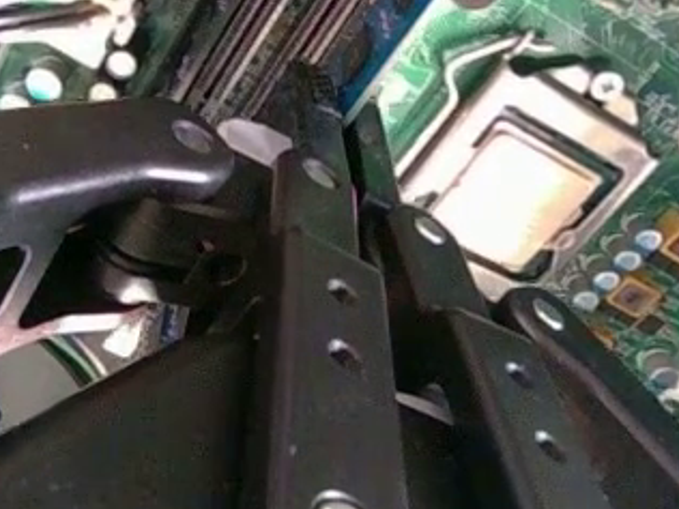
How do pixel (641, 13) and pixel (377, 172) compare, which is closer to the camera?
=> pixel (377, 172)
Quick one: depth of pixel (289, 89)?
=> 159 mm
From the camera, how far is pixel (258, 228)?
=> 117 mm
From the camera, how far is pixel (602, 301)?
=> 230 mm
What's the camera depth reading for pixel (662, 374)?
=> 239 mm
